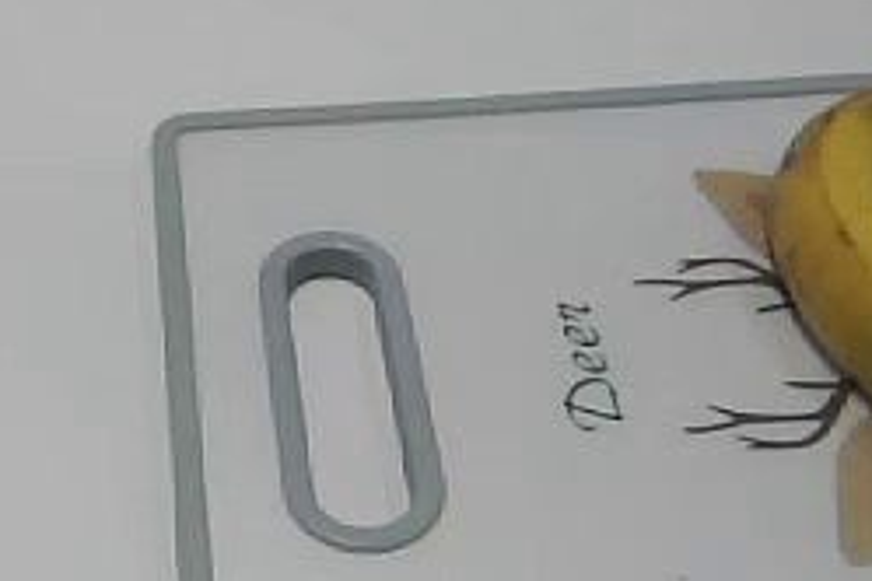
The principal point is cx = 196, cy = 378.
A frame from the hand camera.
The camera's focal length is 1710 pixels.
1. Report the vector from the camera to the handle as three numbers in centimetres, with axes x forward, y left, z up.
(49.1, -4.5, 3.3)
